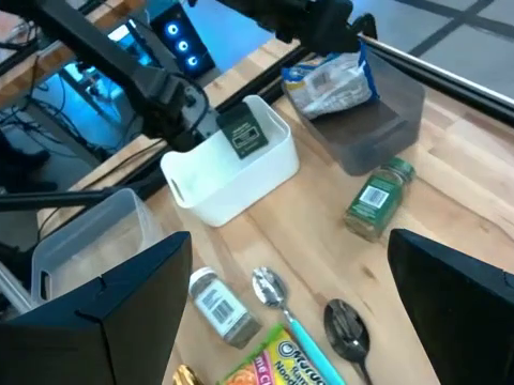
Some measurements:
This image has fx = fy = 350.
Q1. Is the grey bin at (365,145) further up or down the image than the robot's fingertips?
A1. up

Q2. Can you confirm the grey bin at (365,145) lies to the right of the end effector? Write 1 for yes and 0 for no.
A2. 1

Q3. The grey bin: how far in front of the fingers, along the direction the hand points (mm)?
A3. ~352 mm

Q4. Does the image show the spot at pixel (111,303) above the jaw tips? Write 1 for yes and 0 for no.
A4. 0

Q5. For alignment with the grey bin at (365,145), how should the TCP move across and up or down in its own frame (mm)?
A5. 121 mm to the right / 51 mm down

